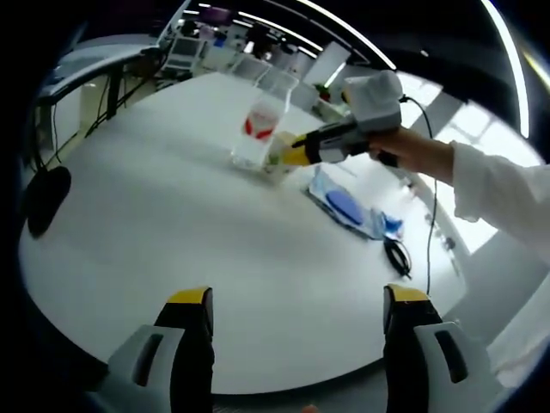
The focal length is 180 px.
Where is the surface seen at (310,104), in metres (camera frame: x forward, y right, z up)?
(1.239, 0.140, 0.829)

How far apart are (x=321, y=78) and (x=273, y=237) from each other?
583.7 cm

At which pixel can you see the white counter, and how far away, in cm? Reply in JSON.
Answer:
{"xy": [172, 241], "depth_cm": 16.3}

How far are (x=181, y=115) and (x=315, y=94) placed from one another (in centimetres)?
120.2

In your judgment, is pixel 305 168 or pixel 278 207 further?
pixel 305 168

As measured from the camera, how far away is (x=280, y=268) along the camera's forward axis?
0.729ft

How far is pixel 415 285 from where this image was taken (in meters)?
0.389

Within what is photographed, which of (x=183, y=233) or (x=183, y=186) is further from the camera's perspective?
(x=183, y=186)

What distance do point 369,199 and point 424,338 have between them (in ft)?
1.898

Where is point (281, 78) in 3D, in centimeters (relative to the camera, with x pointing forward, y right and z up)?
(21.4, -1.6, 19.3)

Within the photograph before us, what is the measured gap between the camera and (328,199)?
38.6 centimetres

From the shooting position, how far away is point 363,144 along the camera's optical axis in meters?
0.211

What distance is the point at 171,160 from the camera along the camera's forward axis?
0.227m

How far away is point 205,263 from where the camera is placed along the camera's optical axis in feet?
0.562

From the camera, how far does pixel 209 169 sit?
26.3 cm

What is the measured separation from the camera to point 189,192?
0.215m

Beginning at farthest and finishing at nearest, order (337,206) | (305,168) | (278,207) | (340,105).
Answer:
(340,105), (305,168), (337,206), (278,207)

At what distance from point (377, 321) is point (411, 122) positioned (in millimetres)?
3590
